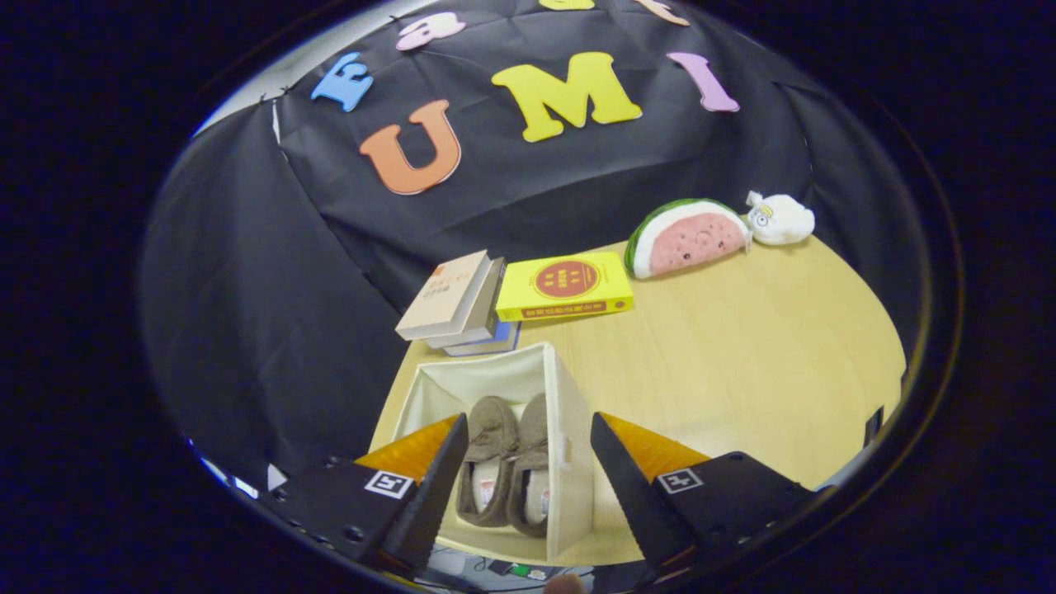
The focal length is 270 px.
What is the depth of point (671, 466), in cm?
7.6
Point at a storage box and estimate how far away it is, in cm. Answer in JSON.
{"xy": [525, 372], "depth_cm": 31.0}
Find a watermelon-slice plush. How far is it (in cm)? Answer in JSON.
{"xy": [690, 232], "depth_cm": 45.9}
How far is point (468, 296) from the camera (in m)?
0.586
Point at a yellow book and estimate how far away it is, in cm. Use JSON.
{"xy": [566, 285], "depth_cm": 53.7}
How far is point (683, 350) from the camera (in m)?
0.372
